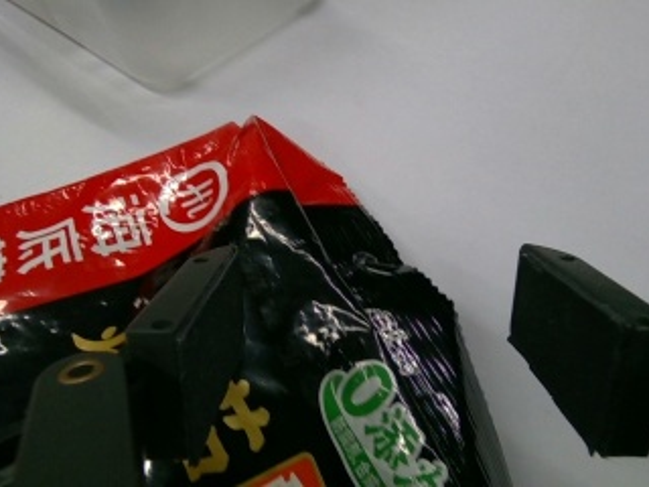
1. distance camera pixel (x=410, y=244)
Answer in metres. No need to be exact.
0.17 m
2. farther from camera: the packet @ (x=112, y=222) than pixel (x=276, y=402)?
yes
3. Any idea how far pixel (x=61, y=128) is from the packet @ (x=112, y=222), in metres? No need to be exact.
0.10 m
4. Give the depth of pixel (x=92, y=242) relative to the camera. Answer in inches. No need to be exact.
5 in
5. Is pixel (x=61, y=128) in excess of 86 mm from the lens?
yes
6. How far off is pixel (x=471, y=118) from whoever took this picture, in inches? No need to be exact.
8 in
